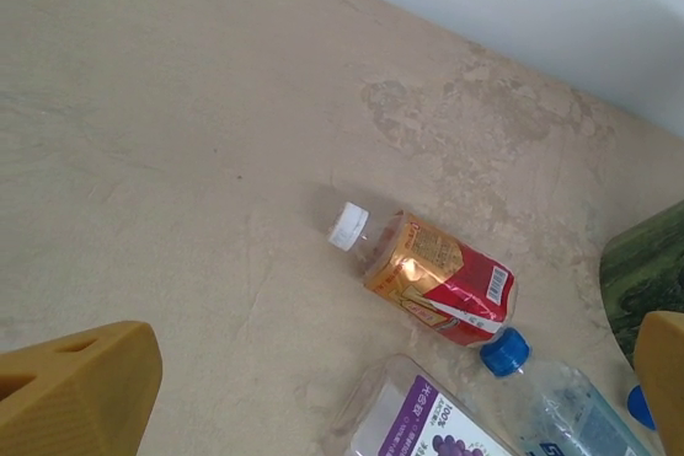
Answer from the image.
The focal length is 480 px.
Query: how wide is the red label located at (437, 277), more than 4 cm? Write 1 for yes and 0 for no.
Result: 1
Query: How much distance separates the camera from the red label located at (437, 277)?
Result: Depth: 305 mm.
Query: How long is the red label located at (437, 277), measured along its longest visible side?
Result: I'd guess 100 mm.
